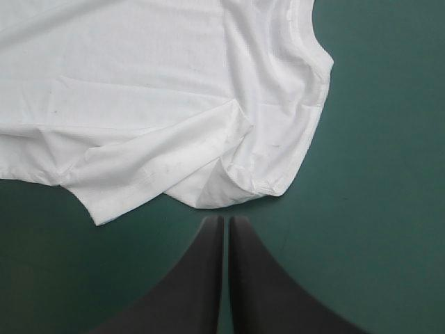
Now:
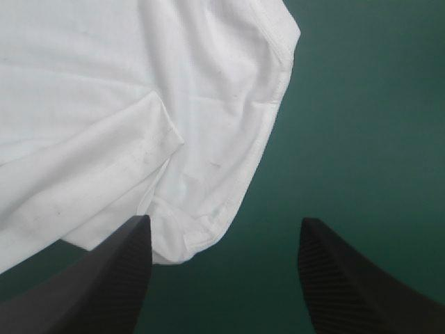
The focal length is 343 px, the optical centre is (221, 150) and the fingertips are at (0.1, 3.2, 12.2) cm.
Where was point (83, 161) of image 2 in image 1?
[186, 138]
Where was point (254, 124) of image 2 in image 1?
[304, 119]
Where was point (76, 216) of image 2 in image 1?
[179, 173]
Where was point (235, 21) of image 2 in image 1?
[288, 57]
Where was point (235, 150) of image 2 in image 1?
[290, 137]
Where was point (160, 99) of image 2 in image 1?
[238, 104]
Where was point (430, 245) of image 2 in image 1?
out of view
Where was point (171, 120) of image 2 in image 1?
[245, 114]
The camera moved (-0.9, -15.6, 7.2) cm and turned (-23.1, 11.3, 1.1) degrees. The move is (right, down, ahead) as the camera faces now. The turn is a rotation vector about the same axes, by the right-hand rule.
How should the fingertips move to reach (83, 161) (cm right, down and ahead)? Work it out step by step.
In image 1: (186, 138)
Lens distortion: small
With the camera's turn undone = (186, 138) rotated by (23.1, -11.3, -1.1) degrees = (105, -14)
Shift in y = -14 − 161 = -175 px
Pixels from centre = -14 − 150 = -164 px
Depth = (focal length × move down − pixels from centre × move ahead) / shift = (343 × (-15.6) − (-164) × 7.2) / (-175) = (-5350.8 − (-1180.8)) / (-175) = -4170 / (-175) = 23.8 cm
Right of the camera = (x − centre x) × depth / focal length = (83 − 221) × 23.8 / 343 = -9.6 cm
Down from the camera = (y − centre y) × depth / focal length = (161 − 150) × 23.8 / 343 = 0.8 cm
From the fingertips = (right, down, depth) − fingertips = (-9.6, 0.8, 23.8) − (0.1, 3.2, 12.2) = (-9.7, -2.4, 11.6) cm
Would the fingertips close on that exact spot? no
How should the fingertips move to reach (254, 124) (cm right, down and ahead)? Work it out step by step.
In image 1: (304, 119)
Lens distortion: small
With the camera's turn undone = (304, 119) rotated by (23.1, -11.3, -1.1) degrees = (238, -33)
Shift in y = -33 − 124 = -157 px
Pixels from centre = -33 − 150 = -183 px
Depth = (focal length × move down − pixels from centre × move ahead) / shift = (343 × (-15.6) − (-183) × 7.2) / (-157) = (-5350.8 − (-1317.6)) / (-157) = -4033.2 / (-157) = 25.7 cm
Right of the camera = (x − centre x) × depth / focal length = (254 − 221) × 25.7 / 343 = 2.5 cm
Down from the camera = (y − centre y) × depth / focal length = (124 − 150) × 25.7 / 343 = -1.9 cm
From the fingertips = (right, down, depth) − fingertips = (2.5, -1.9, 25.7) − (0.1, 3.2, 12.2) = (2.4, -5.1, 13.5) cm
Would the fingertips close on that exact spot? no
